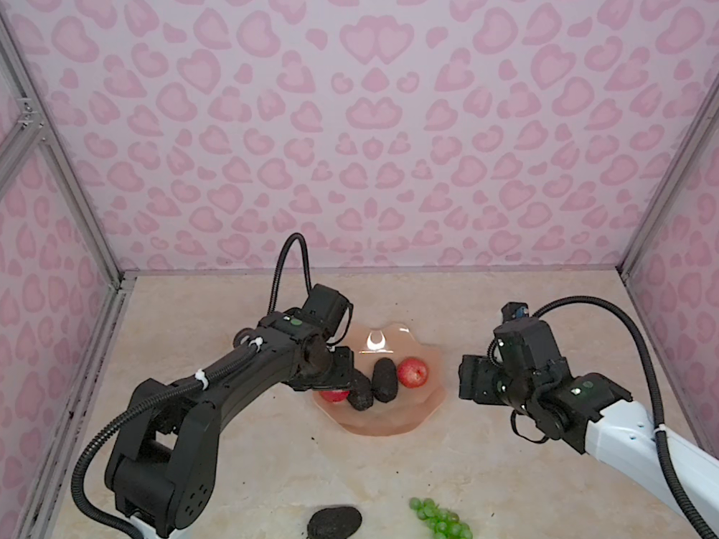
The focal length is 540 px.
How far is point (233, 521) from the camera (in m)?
0.877
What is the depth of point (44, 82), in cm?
92.7
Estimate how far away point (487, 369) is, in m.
0.760
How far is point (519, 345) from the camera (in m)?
0.647
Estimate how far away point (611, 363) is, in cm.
107.0
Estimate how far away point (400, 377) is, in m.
0.994
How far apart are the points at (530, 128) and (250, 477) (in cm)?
81.3
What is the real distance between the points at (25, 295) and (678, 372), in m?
1.272
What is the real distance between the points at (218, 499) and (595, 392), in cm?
62.2
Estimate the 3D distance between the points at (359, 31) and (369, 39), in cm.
2.1
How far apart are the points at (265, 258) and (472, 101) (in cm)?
55.7
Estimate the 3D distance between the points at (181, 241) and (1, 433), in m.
0.523
